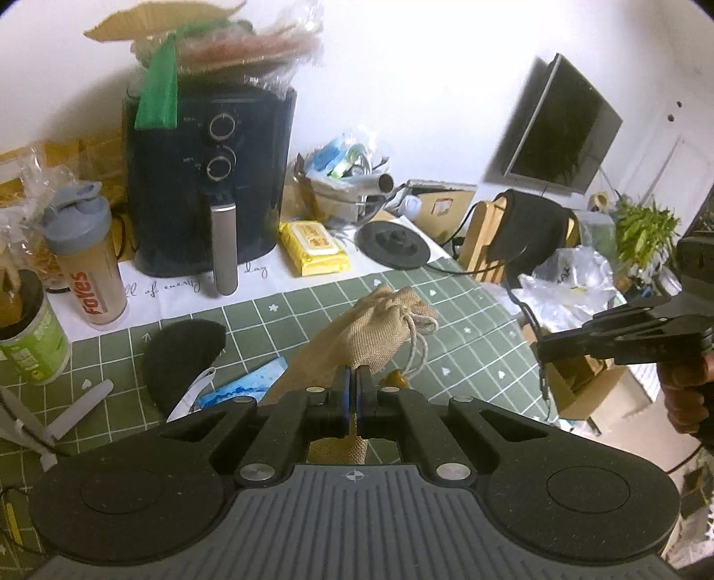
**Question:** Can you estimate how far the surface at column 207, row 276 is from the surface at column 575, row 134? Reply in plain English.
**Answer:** Somewhere around 152.6 cm.

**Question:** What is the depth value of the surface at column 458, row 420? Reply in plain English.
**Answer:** That's 8.5 cm.

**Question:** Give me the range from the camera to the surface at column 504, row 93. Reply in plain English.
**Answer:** 91.0 cm from the camera.

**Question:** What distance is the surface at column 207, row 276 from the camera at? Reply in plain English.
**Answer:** It's 48.3 cm away.

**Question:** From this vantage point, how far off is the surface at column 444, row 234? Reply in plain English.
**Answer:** Depth: 125.3 cm.

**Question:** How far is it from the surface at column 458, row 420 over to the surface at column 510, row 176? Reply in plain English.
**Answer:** Roughly 129.7 cm.

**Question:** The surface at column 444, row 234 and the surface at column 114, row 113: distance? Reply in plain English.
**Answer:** Estimated: 116.3 cm.

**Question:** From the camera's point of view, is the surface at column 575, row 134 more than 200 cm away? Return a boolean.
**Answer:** false

